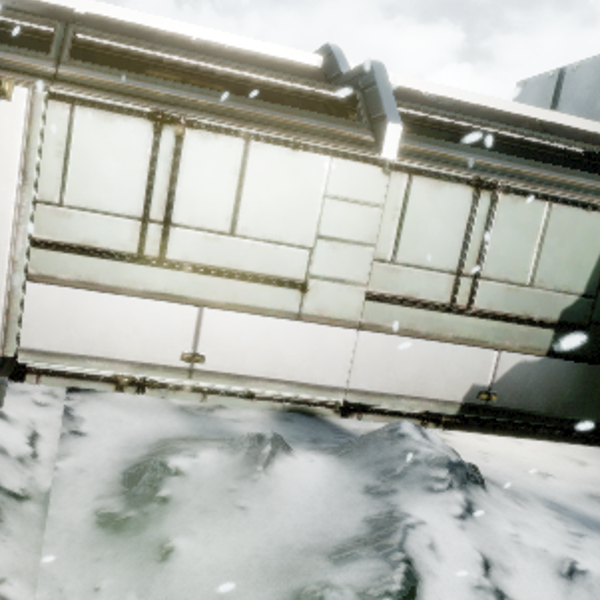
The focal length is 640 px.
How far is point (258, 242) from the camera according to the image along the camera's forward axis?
6824 mm

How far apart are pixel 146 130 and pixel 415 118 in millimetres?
4218

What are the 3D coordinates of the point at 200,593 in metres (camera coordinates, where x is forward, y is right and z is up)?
(3.60, -0.59, -1.73)

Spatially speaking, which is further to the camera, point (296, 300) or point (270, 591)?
point (296, 300)

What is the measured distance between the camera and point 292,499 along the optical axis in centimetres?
453

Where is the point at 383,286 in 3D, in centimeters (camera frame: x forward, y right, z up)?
(734, 89, 14)

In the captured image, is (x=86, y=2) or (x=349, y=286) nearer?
(x=349, y=286)

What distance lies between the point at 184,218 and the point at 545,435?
5.18 meters

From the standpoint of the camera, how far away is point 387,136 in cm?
746

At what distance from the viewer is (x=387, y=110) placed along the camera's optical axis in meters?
7.61

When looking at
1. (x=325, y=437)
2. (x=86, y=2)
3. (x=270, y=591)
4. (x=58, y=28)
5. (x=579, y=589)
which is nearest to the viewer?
(x=270, y=591)

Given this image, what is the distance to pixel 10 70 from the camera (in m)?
6.25

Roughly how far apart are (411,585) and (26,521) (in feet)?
8.49

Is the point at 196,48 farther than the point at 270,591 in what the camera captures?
Yes

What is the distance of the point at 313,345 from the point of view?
716 centimetres

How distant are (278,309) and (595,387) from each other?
422cm

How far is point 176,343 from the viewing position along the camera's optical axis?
21.9 ft

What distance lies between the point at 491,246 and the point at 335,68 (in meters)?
3.56

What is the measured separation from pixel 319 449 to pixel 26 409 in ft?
8.91

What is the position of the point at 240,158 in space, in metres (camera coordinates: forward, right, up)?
(6.66, -0.65, 1.44)

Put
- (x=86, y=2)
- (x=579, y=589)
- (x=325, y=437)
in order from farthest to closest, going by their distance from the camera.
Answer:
1. (x=86, y=2)
2. (x=325, y=437)
3. (x=579, y=589)

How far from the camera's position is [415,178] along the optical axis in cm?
730

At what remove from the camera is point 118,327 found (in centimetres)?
646
